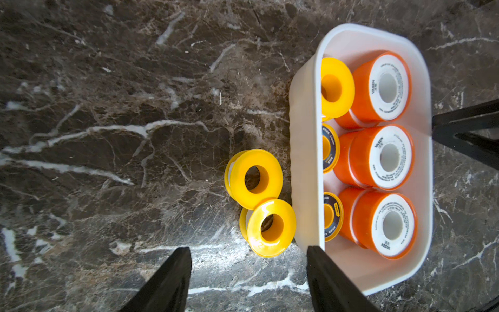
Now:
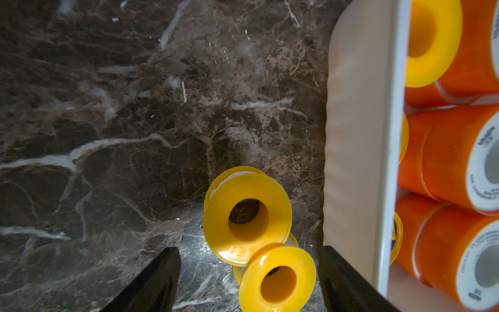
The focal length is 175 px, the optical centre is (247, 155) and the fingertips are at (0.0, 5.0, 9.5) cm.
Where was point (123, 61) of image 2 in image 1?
[187, 75]
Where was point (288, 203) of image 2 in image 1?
[280, 173]
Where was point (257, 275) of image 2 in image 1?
[260, 217]
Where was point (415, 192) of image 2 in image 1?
[349, 184]
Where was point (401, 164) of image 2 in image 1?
[338, 165]
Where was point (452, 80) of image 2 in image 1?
[360, 114]
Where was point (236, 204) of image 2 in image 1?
[249, 168]
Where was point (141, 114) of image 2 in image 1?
[193, 108]
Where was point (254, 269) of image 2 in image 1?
[258, 212]
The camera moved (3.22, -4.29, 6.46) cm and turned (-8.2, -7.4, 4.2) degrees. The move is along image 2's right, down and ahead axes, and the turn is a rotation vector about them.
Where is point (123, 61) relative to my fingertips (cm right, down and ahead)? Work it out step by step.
Match in image 1: (187, 75)
Lens distortion: small
Without the rotation = (187, 75) rotated by (8.2, 7.4, -4.2) degrees = (201, 50)
Disparity in x = 201 − 123 = 78 px
Pixels from centre = 201 − 247 = -46 px
Depth = (focal length × move right − pixels from centre × move ahead) / disparity = (175 × 3.22 − (-46) × 6.46) / 78 = (563.5 − (-297.16)) / 78 = 860.66 / 78 = 11.0 cm
Right of the camera ≈ -7.8 cm
Down from the camera ≈ -5.6 cm
Offset = (right, down, depth) − fingertips = (-7.8, -5.6, 11.0) − (0.0, 5.0, 9.5) = (-7.8, -10.6, 1.5) cm
Between the fingers? no
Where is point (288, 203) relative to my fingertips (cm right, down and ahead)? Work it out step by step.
Match in image 1: (280, 173)
Lens distortion: small
Without the rotation = (280, 173) rotated by (8.2, 7.4, -4.2) degrees = (304, 145)
Disparity in y = 145 − 203 = -58 px
Pixels from centre = 145 − 155 = -10 px
Depth = (focal length × move down − pixels from centre × move ahead) / disparity = (175 × (-4.29) − (-10) × 6.46) / (-58) = (-750.75 − (-64.6)) / (-58) = -686.15 / (-58) = 11.8 cm
Right of the camera ≈ 2.7 cm
Down from the camera ≈ 3.1 cm
Offset = (right, down, depth) − fingertips = (2.7, 3.1, 11.8) − (0.0, 5.0, 9.5) = (2.7, -1.9, 2.3) cm
Between the fingers? no
